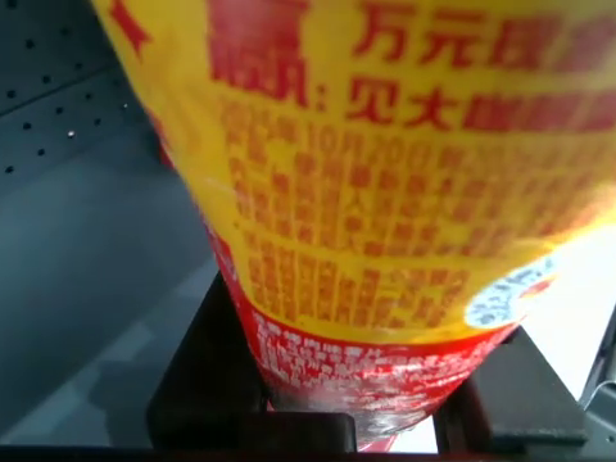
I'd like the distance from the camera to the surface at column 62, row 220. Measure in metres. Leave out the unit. 0.29
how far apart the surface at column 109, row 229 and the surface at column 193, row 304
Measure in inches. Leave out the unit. 3
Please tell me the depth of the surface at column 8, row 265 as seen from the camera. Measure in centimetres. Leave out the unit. 26
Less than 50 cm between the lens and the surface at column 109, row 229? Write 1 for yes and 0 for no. 1
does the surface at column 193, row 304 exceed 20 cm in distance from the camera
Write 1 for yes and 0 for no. 1
